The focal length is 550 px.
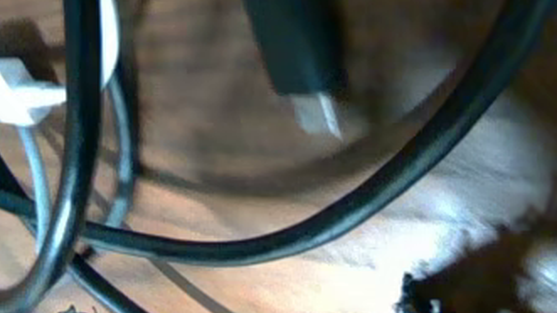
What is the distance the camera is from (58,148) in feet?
0.413

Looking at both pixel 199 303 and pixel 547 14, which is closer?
pixel 547 14

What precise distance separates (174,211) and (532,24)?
0.078 m

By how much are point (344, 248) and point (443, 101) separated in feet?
0.112

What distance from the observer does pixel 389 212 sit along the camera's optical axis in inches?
3.49

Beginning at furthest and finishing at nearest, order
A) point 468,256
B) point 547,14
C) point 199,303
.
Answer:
point 199,303
point 468,256
point 547,14

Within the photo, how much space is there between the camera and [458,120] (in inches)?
2.82

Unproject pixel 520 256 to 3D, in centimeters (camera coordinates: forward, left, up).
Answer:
(8.1, -3.4, -1.4)

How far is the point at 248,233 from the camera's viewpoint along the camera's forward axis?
10.8 cm

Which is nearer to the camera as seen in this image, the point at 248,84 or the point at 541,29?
the point at 541,29

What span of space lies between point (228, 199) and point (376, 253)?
0.098 feet

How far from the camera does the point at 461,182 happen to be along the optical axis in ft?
0.261

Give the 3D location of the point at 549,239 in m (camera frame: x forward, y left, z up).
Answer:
(0.078, -0.037, -0.011)

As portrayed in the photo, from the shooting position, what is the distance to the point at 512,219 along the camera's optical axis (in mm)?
79

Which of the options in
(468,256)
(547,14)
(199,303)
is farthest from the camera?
(199,303)

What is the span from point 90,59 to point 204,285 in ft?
0.231

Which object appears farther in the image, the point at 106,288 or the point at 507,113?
the point at 106,288

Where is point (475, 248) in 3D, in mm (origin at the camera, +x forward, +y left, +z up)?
(84, -29, -14)

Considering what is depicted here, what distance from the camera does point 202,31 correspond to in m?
0.089

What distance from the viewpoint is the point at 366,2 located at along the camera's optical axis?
0.240 ft

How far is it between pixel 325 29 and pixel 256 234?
4.7cm

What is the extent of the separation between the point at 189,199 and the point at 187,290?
0.029m

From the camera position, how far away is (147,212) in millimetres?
122
